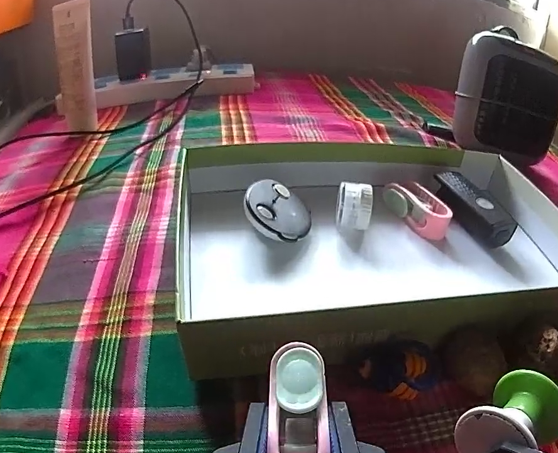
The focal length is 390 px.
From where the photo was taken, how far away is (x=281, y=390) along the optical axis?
4.29 inches

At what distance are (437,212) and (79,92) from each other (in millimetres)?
340

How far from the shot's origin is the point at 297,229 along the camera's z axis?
0.21m

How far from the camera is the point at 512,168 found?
26.0 cm

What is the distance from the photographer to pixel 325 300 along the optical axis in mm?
183

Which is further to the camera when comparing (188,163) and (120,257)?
(188,163)

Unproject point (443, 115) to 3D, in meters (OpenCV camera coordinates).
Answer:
(0.214, -0.159, 0.476)

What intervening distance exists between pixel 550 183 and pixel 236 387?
386mm

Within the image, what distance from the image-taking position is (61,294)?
0.18m

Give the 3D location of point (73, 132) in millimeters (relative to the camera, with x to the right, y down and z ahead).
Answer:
(-199, -103, 339)

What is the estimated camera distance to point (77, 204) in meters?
0.25

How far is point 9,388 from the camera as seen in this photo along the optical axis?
0.439ft

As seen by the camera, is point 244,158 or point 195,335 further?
point 244,158

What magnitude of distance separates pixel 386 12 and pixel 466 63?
324 millimetres

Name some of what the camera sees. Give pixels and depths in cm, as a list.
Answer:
- shallow green-and-white box [423,316]: 14.1 cm
- spool [517,414]: 9.5 cm

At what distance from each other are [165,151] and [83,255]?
13.7cm

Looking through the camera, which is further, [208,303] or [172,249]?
[172,249]

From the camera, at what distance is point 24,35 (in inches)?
18.54
